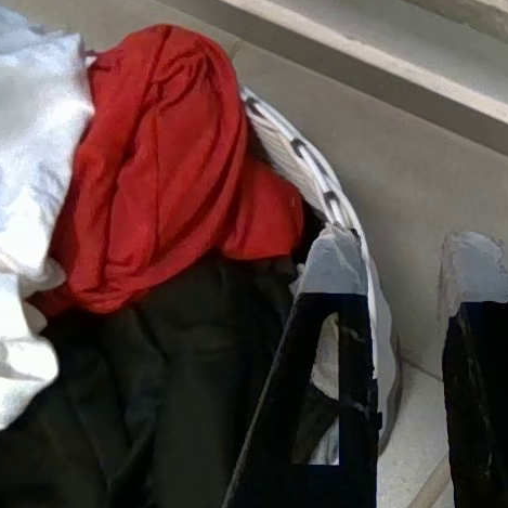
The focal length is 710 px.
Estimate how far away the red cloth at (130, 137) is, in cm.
39.2
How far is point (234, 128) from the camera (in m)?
0.397
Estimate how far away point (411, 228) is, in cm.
73.2
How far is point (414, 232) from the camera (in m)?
0.730
